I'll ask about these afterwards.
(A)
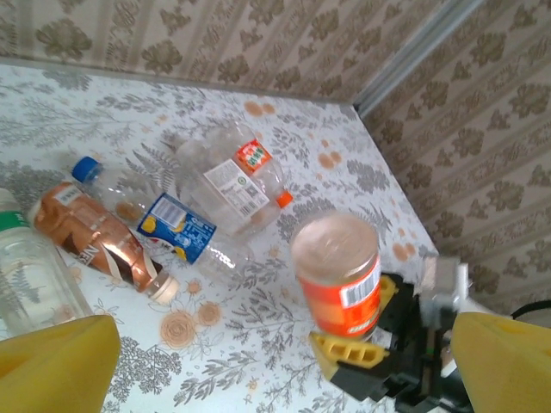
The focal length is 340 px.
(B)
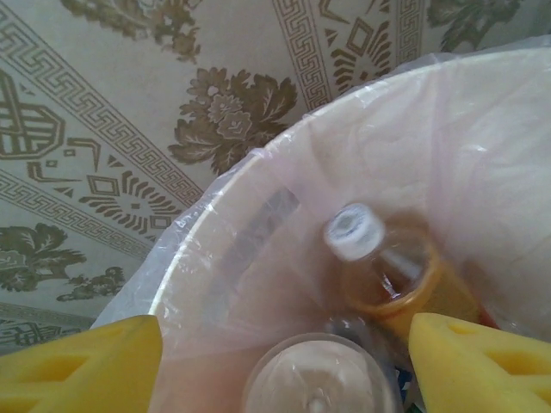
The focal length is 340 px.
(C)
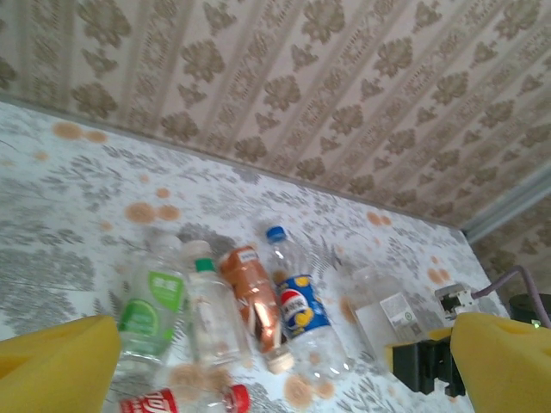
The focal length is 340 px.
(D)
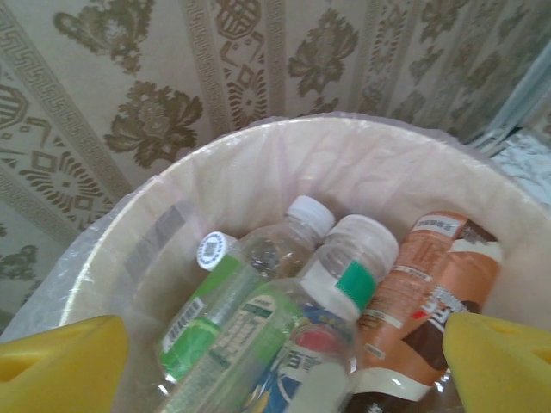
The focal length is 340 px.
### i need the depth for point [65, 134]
Somewhere near 19.7 cm.

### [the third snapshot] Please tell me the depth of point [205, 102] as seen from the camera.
About 57.8 cm from the camera.

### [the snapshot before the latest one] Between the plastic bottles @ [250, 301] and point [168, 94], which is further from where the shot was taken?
Point [168, 94] is further away.

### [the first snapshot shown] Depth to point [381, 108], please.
The depth is 91.0 cm.

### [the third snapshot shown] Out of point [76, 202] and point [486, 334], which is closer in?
It's point [486, 334].

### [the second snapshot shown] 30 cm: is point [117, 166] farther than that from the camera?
No

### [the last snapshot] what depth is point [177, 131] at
Close to 24.2 cm.

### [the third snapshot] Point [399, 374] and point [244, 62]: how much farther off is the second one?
10.1 cm farther.

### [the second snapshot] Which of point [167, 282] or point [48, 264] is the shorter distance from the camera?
Point [167, 282] is nearer the lens.

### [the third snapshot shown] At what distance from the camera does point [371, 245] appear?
I'd estimate 69.8 cm.

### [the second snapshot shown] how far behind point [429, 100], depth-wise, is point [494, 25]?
About 3.6 cm further away.

